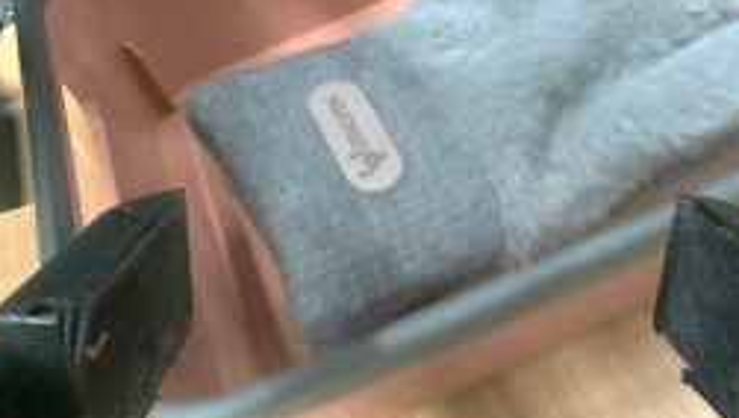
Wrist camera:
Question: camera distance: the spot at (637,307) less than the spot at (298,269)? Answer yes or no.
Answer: No.

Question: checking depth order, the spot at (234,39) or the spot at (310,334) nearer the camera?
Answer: The spot at (310,334).

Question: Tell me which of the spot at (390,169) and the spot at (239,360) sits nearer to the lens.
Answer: The spot at (390,169).

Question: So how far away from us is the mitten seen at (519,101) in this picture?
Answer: 18.3 centimetres.

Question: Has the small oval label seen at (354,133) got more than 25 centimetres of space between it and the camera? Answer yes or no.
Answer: No.

